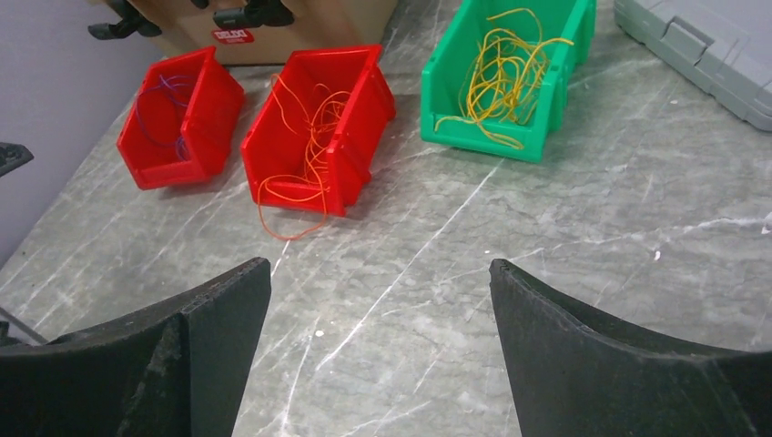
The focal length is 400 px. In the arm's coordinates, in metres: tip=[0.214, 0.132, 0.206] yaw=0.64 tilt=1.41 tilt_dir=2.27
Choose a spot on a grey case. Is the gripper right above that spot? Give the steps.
Grey case: pixel (708, 35)
Going straight down, the gripper lands at: (475, 360)
Error right in the image ≈ 0.224 m
Error up in the image ≈ 0.229 m
Image right, in the arm's axes = (cos(yaw), sin(yaw)) = (cos(0.64), sin(0.64)) = (0.802, 0.597)
Image up, in the arm's axes = (-sin(yaw), cos(yaw)) = (-0.597, 0.802)
Move = error right × image right + error up × image up = 0.224 × (0.802, 0.597) + 0.229 × (-0.597, 0.802) = (0.043, 0.317) m
New position = tip + move = (0.214, 0.132) + (0.043, 0.317) = (0.257, 0.449) m
Distance to move = √(0.043² + 0.317²) = 0.320 m
Lined up (within 0.02 m)? 0.320 ≥ 0.02, so no
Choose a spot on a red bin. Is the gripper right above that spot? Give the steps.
Red bin: pixel (188, 114)
Going straight down, the gripper lands at: (475, 360)
Error right in the image ≈ -0.303 m
Error up in the image ≈ 0.291 m
Image right, in the arm's axes = (cos(yaw), sin(yaw)) = (cos(0.64), sin(0.64)) = (0.802, 0.597)
Image up, in the arm's axes = (-sin(yaw), cos(yaw)) = (-0.597, 0.802)
Move = error right × image right + error up × image up = -0.303 × (0.802, 0.597) + 0.291 × (-0.597, 0.802) = (-0.417, 0.052) m
New position = tip + move = (0.214, 0.132) + (-0.417, 0.052) = (-0.203, 0.184) m
Distance to move = √((-0.417)² + 0.052²) = 0.420 m
Lined up (within 0.02 m)? 0.420 ≥ 0.02, so no
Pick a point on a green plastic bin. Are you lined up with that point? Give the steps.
Green plastic bin: pixel (443, 86)
Going straight down, the gripper lands at: (475, 360)
Error right in the image ≈ 0.005 m, ignoring height (the point only appears left of the landing spot because of the viewpoint)
Error up in the image ≈ 0.247 m
Image right, in the arm's axes = (cos(yaw), sin(yaw)) = (cos(0.64), sin(0.64)) = (0.802, 0.597)
Image up, in the arm's axes = (-sin(yaw), cos(yaw)) = (-0.597, 0.802)
Move = error right × image right + error up × image up = 0.005 × (0.802, 0.597) + 0.247 × (-0.597, 0.802) = (-0.143, 0.201) m
New position = tip + move = (0.214, 0.132) + (-0.143, 0.201) = (0.071, 0.333) m
Distance to move = √((-0.143)² + 0.201²) = 0.247 m
Lined up (within 0.02 m)? 0.247 ≥ 0.02, so no
